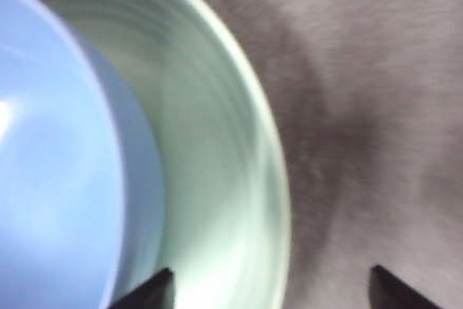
What depth would a depth sensor at the camera report for the blue bowl seen at (45, 206)?
Answer: About 7.7 in
What lateral offset separates the blue bowl seen at (45, 206) from the gripper's fingertips?
Answer: 3.7 in to the left
